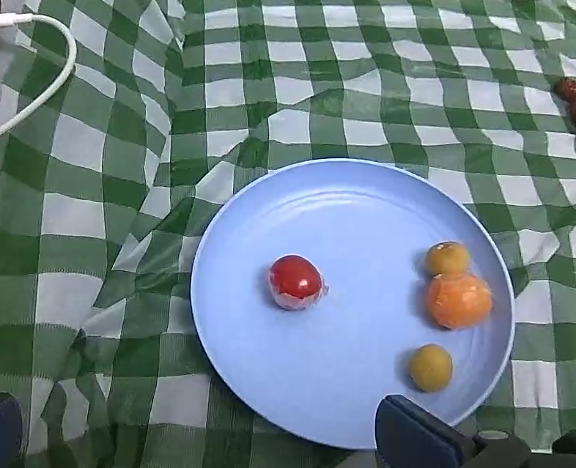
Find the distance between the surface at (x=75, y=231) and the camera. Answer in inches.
10.2 inches
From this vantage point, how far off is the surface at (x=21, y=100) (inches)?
10.8 inches
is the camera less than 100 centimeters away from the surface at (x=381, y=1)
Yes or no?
yes
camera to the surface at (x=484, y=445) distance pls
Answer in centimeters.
9.8 centimeters
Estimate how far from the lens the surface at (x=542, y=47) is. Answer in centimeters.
51.1 centimeters
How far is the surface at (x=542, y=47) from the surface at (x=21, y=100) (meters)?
0.498 meters
